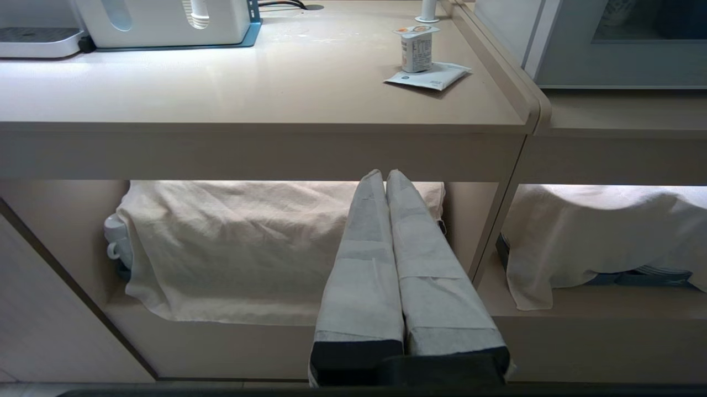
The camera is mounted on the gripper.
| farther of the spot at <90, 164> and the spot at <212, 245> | The spot at <212, 245>. |
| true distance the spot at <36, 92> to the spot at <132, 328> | 576 mm. |
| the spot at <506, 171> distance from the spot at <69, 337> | 1051 mm. |
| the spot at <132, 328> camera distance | 869 mm. |
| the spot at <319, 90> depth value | 549 mm. |
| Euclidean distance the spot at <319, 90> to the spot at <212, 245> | 458 mm. |
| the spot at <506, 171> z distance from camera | 535 mm. |
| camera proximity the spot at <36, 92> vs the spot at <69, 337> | The spot at <36, 92>. |
